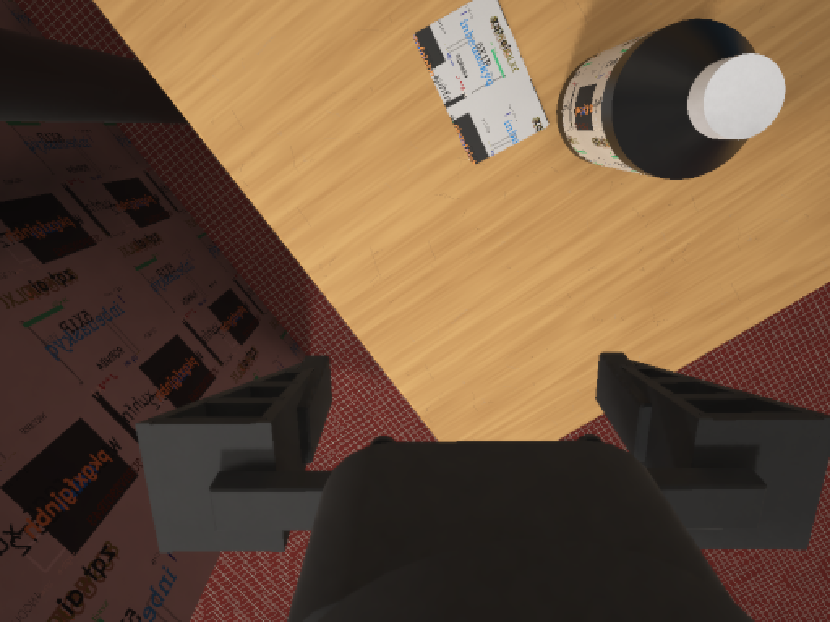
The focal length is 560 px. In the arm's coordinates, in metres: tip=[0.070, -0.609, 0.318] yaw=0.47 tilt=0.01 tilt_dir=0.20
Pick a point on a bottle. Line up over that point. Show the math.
Bottle: pixel (670, 101)
Where the gripper would land: (434, 225)
Offset right in the image ≈ 0.092 m
Offset up in the image ≈ 0.071 m
Image right, in the arm's axes = (cos(yaw), sin(yaw)) = (cos(0.47), sin(0.47)) = (0.892, 0.453)
Image up, in the arm's axes = (-sin(yaw), cos(yaw)) = (-0.453, 0.892)
Move = offset right × image right + offset up × image up = 0.092 × (0.892, 0.453) + 0.071 × (-0.453, 0.892) = (0.050, 0.105) m
Target = tip + move = (0.070, -0.609) + (0.050, 0.105) = (0.120, -0.504) m
Distance to move = √(0.050² + 0.105²) = 0.116 m
Lined up already (within 0.02 m)? 0.116 ≥ 0.02, so no
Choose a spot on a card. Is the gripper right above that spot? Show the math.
Card: pixel (482, 78)
Where the gripper would land: (434, 225)
Offset right in the image ≈ 0.029 m
Offset up in the image ≈ 0.091 m
Image right, in the arm's axes = (cos(yaw), sin(yaw)) = (cos(0.47), sin(0.47)) = (0.892, 0.453)
Image up, in the arm's axes = (-sin(yaw), cos(yaw)) = (-0.453, 0.892)
Move = offset right × image right + offset up × image up = 0.029 × (0.892, 0.453) + 0.091 × (-0.453, 0.892) = (-0.015, 0.094) m
Target = tip + move = (0.070, -0.609) + (-0.015, 0.094) = (0.055, -0.515) m
Distance to move = √((-0.015)² + 0.094²) = 0.095 m
Lined up (within 0.02 m)? 0.095 ≥ 0.02, so no
